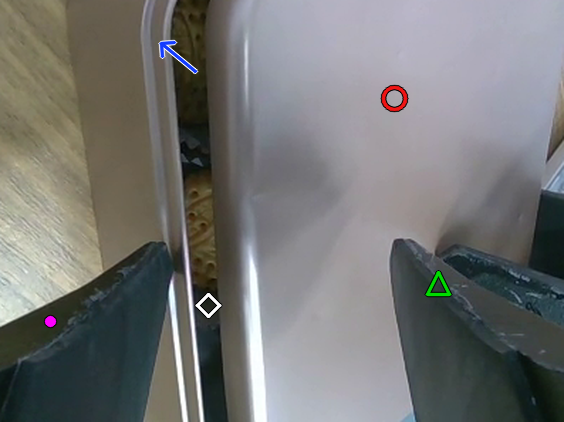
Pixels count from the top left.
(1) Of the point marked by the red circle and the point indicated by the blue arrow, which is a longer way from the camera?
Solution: Looks like the point marked by the red circle.
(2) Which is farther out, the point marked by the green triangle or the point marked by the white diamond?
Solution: The point marked by the white diamond, I'd say.
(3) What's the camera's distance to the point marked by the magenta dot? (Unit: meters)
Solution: 0.093 m.
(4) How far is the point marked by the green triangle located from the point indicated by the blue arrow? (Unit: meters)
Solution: Looks like 0.081 m.
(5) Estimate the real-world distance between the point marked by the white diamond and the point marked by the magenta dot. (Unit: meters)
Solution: It comes to 0.071 m.
